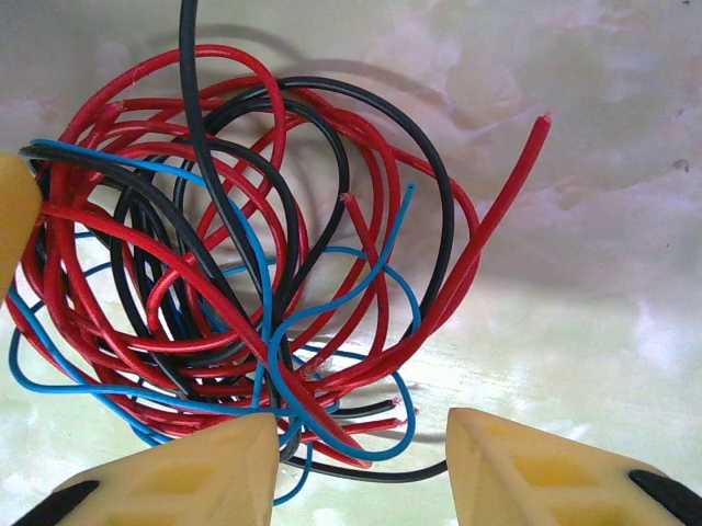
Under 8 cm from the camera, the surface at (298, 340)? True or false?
false
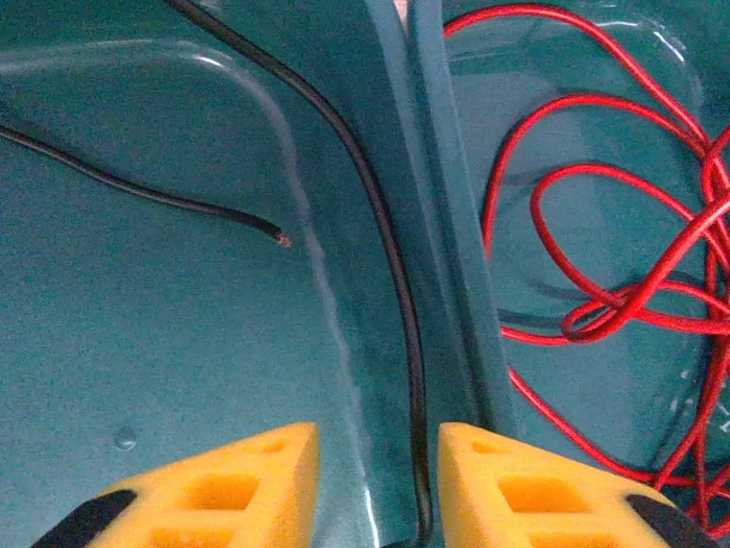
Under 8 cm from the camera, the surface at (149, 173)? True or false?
false
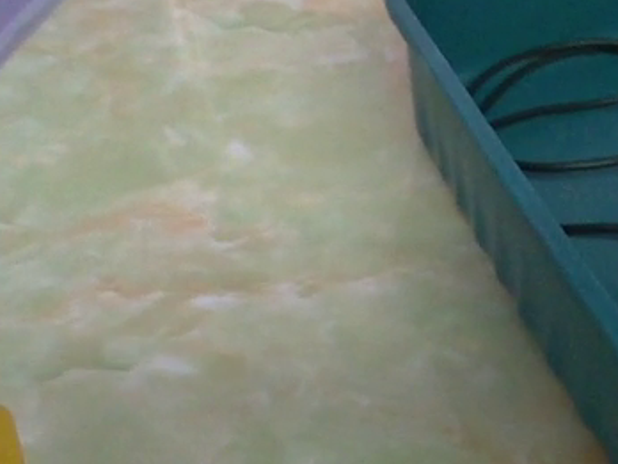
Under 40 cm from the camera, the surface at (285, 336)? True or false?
true
